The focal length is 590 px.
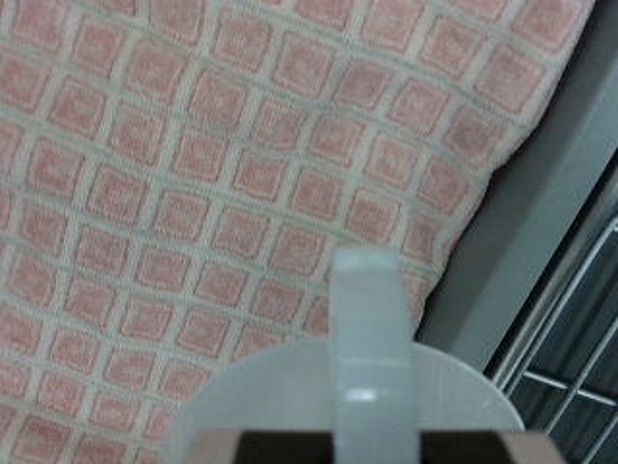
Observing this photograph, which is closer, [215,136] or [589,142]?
[589,142]

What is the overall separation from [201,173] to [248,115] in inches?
1.07

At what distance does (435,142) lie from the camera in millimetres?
211

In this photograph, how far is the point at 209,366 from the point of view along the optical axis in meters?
0.24

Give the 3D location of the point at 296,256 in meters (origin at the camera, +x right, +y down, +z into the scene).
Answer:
(-0.008, 0.009, 0.220)

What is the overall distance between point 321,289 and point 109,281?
7.9 centimetres

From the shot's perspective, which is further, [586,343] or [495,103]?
[586,343]

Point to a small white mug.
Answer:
[365, 377]

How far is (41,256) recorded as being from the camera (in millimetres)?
217

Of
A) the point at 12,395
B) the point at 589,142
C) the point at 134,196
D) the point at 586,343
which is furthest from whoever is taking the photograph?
the point at 586,343

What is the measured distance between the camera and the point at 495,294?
7.98 inches

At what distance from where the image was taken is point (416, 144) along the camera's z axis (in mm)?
211

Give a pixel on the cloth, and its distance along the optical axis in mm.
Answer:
(232, 174), 212 mm

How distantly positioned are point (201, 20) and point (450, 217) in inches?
4.36

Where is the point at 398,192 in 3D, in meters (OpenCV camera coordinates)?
(0.029, -0.014, 0.213)

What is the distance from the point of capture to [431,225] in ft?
0.72

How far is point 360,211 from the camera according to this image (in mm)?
215

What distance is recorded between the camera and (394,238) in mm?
215

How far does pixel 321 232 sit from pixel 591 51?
10.7 cm
